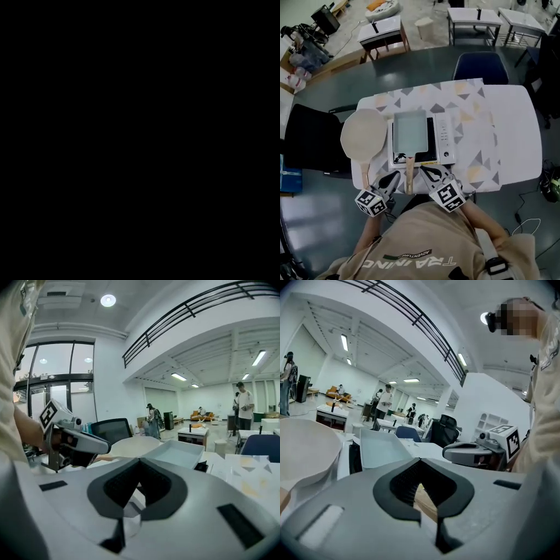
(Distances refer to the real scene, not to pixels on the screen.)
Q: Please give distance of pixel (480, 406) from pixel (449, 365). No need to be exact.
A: about 1.9 m
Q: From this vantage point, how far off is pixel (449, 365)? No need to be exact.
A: about 2.6 m
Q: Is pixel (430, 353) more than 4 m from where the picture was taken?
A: no
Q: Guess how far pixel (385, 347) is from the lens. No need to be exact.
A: about 2.0 m
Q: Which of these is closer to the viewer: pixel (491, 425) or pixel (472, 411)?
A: pixel (491, 425)
